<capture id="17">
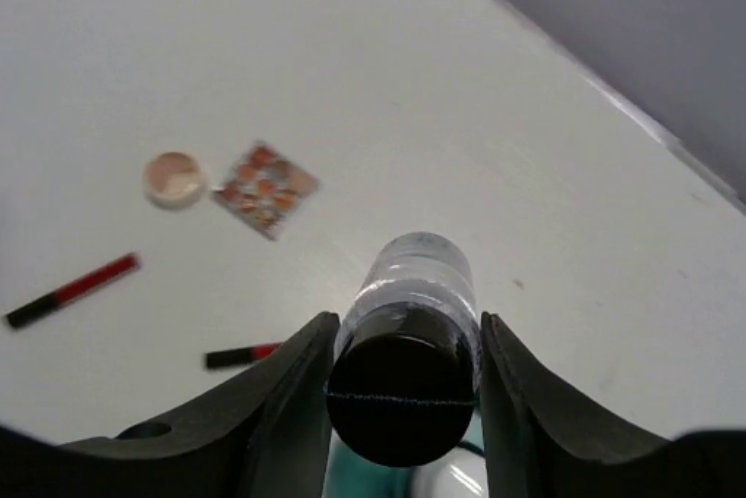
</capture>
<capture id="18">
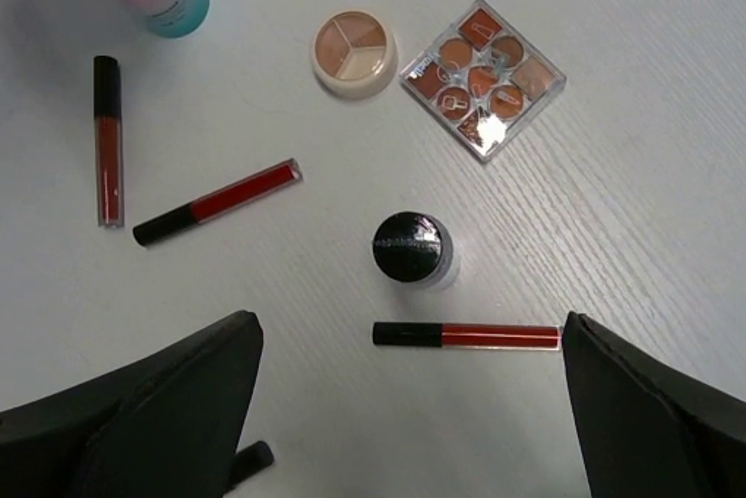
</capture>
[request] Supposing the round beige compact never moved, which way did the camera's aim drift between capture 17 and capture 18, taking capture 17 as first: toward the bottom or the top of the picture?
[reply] the bottom
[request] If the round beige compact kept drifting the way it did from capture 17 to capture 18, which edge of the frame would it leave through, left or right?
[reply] right
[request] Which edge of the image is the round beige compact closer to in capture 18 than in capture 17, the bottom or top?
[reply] top
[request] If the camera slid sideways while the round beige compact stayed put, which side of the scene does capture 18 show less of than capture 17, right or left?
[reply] right
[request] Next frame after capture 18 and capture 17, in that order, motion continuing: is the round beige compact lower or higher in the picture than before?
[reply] lower
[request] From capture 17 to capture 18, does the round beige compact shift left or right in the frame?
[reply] right
